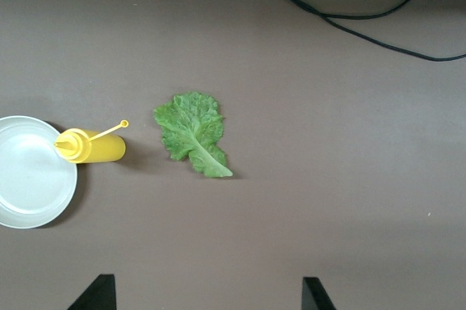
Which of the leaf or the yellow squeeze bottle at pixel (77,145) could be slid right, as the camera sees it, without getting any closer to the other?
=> the leaf
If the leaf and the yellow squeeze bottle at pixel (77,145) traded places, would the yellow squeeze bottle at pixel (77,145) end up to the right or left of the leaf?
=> right
